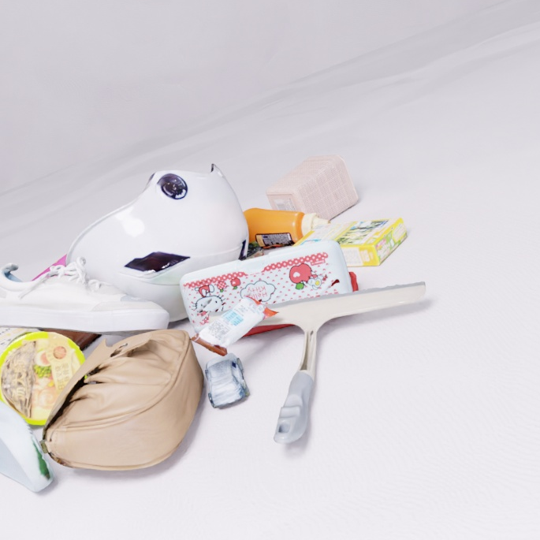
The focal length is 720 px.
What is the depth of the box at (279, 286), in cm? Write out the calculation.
Opposite edges: (183, 303), (345, 261)
Real span ~ 20.1 cm
Apparent span = sqrt((345 - 183)**2 + (303 - 261)**2) = 167 px
Depth = focal length * real span / apparent span = 720 * 20.1 / 167 = 86.7 cm
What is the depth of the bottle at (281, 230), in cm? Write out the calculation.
Opposite edges: (244, 215), (329, 222)
Real span ~ 13.2 cm
Apparent span = sqrt((329 - 244)**2 + (222 - 215)**2) = 85 px
Depth = focal length * real span / apparent span = 720 * 13.2 / 85 = 111.8 cm
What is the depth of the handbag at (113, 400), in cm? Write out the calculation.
Opposite edges: (56, 401), (201, 401)
Real span ~ 15.1 cm
Apparent span = 201 - 56 = 145 px
Depth = focal length * real span / apparent span = 720 * 15.1 / 145 = 75.0 cm
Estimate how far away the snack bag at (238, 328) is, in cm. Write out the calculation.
Opposite edges: (205, 348), (261, 303)
Real span ~ 7.7 cm
Apparent span = sqrt((261 - 205)**2 + (348 - 303)**2) = 72 px
Depth = focal length * real span / apparent span = 720 * 7.7 / 72 = 77.0 cm
